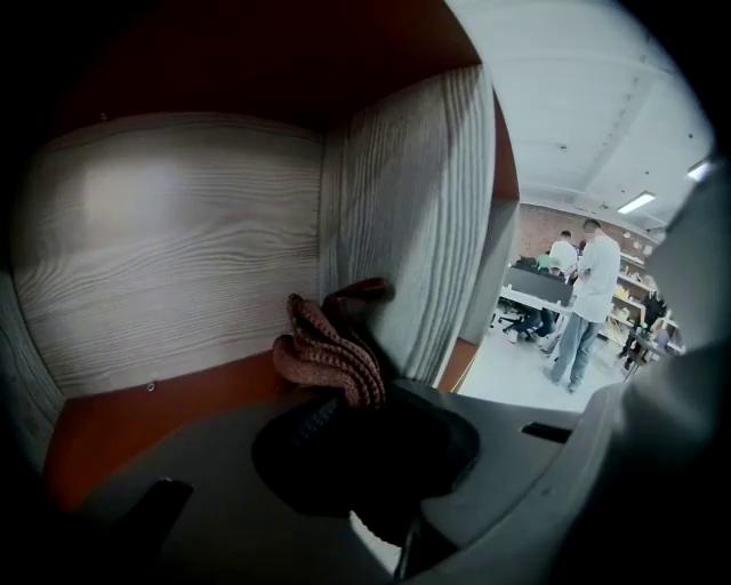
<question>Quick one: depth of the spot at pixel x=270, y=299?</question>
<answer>Approx. 14.3 centimeters.</answer>
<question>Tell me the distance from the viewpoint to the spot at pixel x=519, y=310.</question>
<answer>Approx. 251.4 centimeters.</answer>
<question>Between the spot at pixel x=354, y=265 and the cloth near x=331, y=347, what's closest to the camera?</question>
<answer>The cloth near x=331, y=347.</answer>
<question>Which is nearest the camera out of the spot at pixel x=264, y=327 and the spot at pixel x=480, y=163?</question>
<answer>The spot at pixel x=480, y=163.</answer>
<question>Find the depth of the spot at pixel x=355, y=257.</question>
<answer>Approx. 11.7 centimeters.</answer>
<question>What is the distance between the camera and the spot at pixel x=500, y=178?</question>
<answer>Approx. 15.8 centimeters.</answer>
